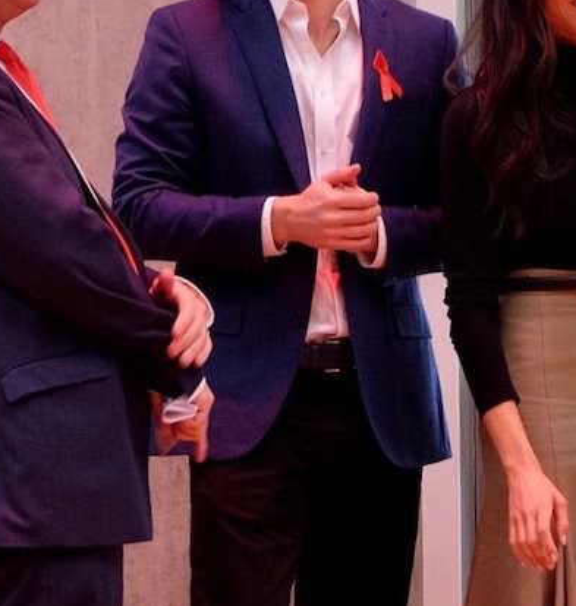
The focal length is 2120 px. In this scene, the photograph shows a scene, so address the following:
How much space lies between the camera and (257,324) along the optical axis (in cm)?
282

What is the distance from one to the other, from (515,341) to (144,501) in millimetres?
569

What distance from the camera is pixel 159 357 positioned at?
2.45m

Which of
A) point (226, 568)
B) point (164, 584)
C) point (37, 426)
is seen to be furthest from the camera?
point (164, 584)

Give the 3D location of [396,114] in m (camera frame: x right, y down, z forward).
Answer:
(0.15, -0.26, 2.92)

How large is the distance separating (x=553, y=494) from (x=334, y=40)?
0.76m

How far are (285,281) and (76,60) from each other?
1113 mm

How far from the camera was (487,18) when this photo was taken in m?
2.76

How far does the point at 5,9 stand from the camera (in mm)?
2525

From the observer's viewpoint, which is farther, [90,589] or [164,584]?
[164,584]

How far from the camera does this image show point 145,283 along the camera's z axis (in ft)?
8.25

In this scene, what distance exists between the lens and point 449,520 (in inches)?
154

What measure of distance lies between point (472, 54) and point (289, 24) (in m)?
0.65

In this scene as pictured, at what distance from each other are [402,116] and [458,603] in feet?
4.21

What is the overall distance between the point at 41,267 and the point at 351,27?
80 centimetres

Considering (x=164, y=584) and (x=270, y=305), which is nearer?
(x=270, y=305)

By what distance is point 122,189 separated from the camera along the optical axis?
2.88 m

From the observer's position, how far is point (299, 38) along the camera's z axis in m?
2.95

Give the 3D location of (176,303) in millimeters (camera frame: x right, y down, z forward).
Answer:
(-132, 1, 2520)

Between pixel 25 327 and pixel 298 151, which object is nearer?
pixel 25 327

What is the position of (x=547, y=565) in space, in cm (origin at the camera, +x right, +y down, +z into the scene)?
(31, 32, 255)

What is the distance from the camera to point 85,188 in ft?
8.18

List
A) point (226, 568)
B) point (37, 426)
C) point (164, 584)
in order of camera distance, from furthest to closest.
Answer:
point (164, 584)
point (226, 568)
point (37, 426)
